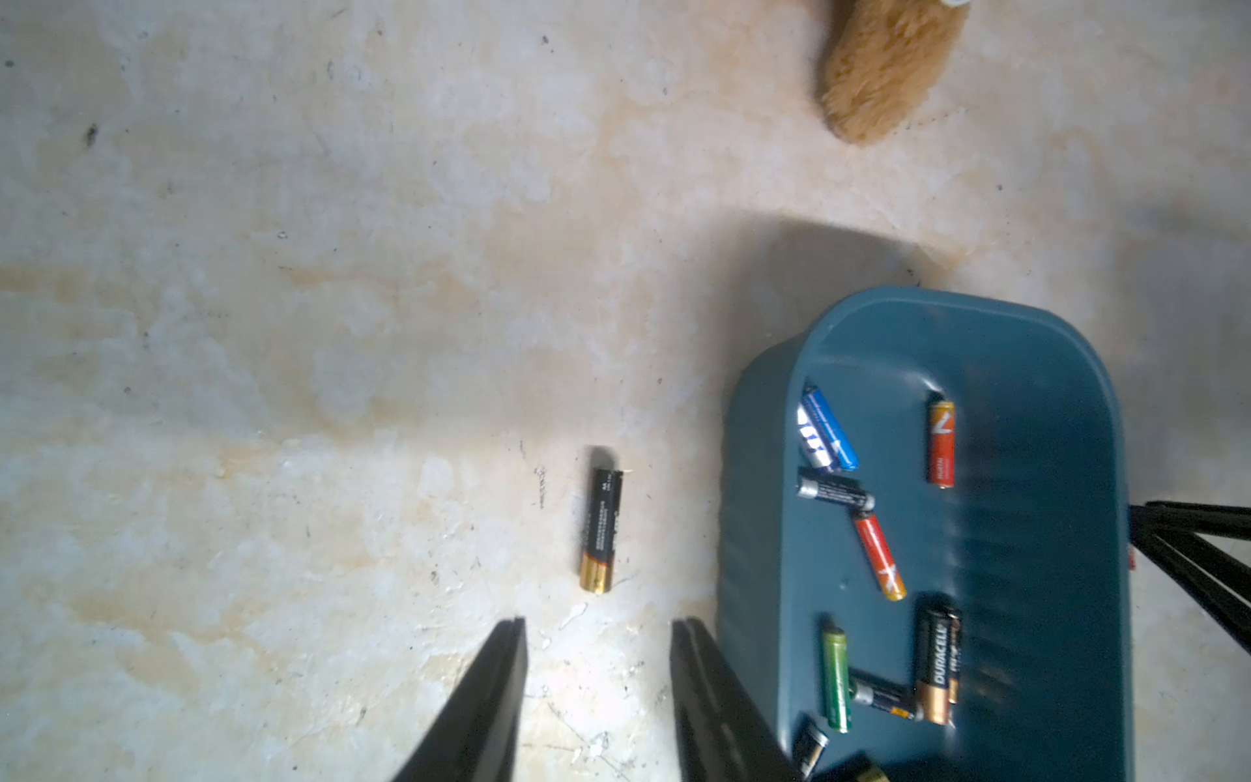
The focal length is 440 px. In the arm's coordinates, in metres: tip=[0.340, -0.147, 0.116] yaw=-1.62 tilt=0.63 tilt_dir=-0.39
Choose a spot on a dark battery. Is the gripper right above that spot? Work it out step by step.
Dark battery: at (606, 490)
Spot straight below the gripper: (554, 543)
Error right in the picture ≈ 0.020 m
Error up in the picture ≈ 0.022 m
Picture right, in the arm's axes = (cos(yaw), sin(yaw)) = (cos(-1.62), sin(-1.62)) = (-0.049, -0.999)
Picture up, in the arm's axes = (-sin(yaw), cos(yaw)) = (0.999, -0.049)
Move = error right * picture right + error up * picture up = 0.020 * (-0.049, -0.999) + 0.022 * (0.999, -0.049) = (0.021, -0.021) m
Target = tip + move = (0.340, -0.147) + (0.021, -0.021) = (0.361, -0.168) m
Length of the move = sqrt(0.021^2 + (-0.021)^2) = 0.030 m
Lined up (within 0.02 m)? 0.030 >= 0.02, so no
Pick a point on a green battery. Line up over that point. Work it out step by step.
Green battery: at (831, 637)
Spot straight below the gripper: (554, 543)
Error right in the picture ≈ 0.133 m
Error up in the picture ≈ -0.046 m
Picture right, in the arm's axes = (cos(yaw), sin(yaw)) = (cos(-1.62), sin(-1.62)) = (-0.049, -0.999)
Picture up, in the arm's axes = (-sin(yaw), cos(yaw)) = (0.999, -0.049)
Move = error right * picture right + error up * picture up = 0.133 * (-0.049, -0.999) + (-0.046) * (0.999, -0.049) = (-0.052, -0.131) m
Target = tip + move = (0.340, -0.147) + (-0.052, -0.131) = (0.288, -0.278) m
Length of the move = sqrt((-0.052)^2 + (-0.131)^2) = 0.141 m
Lined up before the move (within 0.02 m)? 0.141 >= 0.02, so no
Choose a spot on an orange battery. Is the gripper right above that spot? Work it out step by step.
Orange battery: at (945, 408)
Spot straight below the gripper: (554, 543)
Error right in the picture ≈ 0.206 m
Error up in the picture ≈ 0.058 m
Picture right, in the arm's axes = (cos(yaw), sin(yaw)) = (cos(-1.62), sin(-1.62)) = (-0.049, -0.999)
Picture up, in the arm's axes = (-sin(yaw), cos(yaw)) = (0.999, -0.049)
Move = error right * picture right + error up * picture up = 0.206 * (-0.049, -0.999) + 0.058 * (0.999, -0.049) = (0.048, -0.209) m
Target = tip + move = (0.340, -0.147) + (0.048, -0.209) = (0.388, -0.356) m
Length of the move = sqrt(0.048^2 + (-0.209)^2) = 0.214 m
Lined up (within 0.02 m)? 0.214 >= 0.02, so no
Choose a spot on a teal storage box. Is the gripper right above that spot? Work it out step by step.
Teal storage box: at (1014, 541)
Spot straight below the gripper: (554, 543)
Error right in the picture ≈ 0.227 m
Error up in the picture ≈ -0.005 m
Picture right, in the arm's axes = (cos(yaw), sin(yaw)) = (cos(-1.62), sin(-1.62)) = (-0.049, -0.999)
Picture up, in the arm's axes = (-sin(yaw), cos(yaw)) = (0.999, -0.049)
Move = error right * picture right + error up * picture up = 0.227 * (-0.049, -0.999) + (-0.005) * (0.999, -0.049) = (-0.016, -0.227) m
Target = tip + move = (0.340, -0.147) + (-0.016, -0.227) = (0.324, -0.374) m
Length of the move = sqrt((-0.016)^2 + (-0.227)^2) = 0.228 m
Lined up (within 0.02 m)? 0.228 >= 0.02, so no
